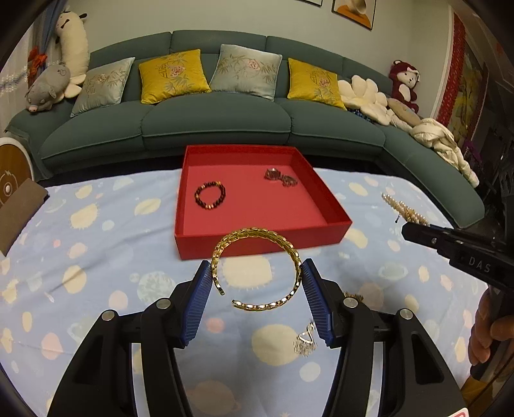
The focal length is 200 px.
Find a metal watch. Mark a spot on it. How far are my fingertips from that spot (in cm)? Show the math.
Where the fingertips would meet: at (257, 267), depth ≈ 13.1 cm
Metal watch: at (277, 175), depth ≈ 40.0 cm
Forward = object depth - fingertip depth = 40.0 - 13.1 = 26.9 cm
Right of the fingertips ≈ 3.9 cm
Down from the fingertips ≈ -11.6 cm
Total distance = sqrt(forward^2 + right^2 + down^2) = sqrt(26.9^2 + 3.9^2 + (-11.6)^2) = 29.6 cm
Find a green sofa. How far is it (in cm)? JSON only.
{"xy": [225, 119], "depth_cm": 79.7}
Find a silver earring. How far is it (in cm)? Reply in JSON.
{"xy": [305, 340], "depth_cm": 18.7}
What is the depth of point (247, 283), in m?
0.233
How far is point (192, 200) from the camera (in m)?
0.324
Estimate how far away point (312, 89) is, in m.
1.086
